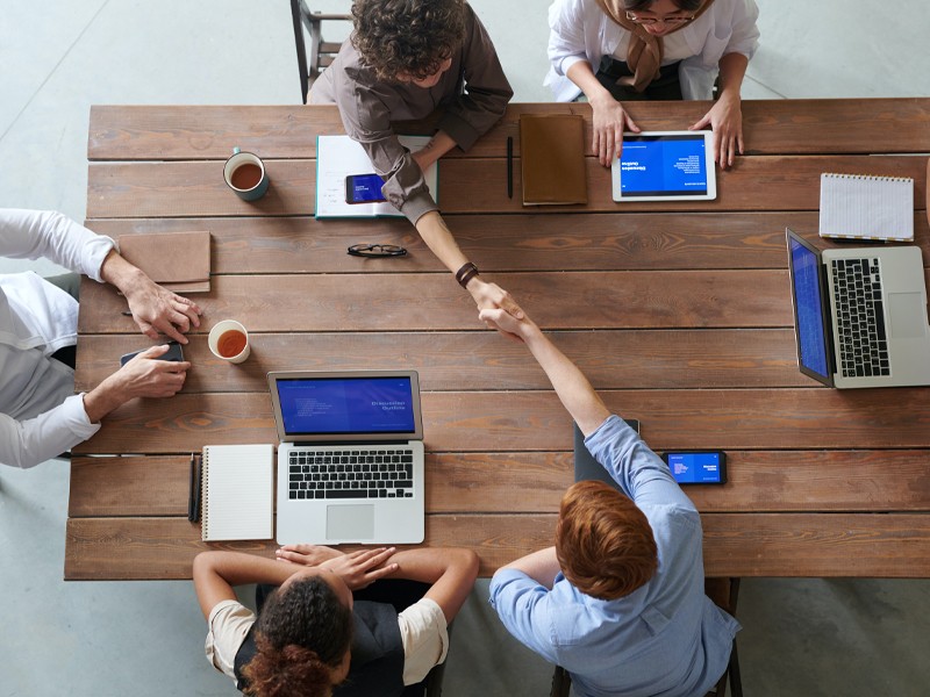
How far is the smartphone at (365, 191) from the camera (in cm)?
201.0
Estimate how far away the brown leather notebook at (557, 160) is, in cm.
202.7
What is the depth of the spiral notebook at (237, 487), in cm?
184.7
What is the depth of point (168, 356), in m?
1.915
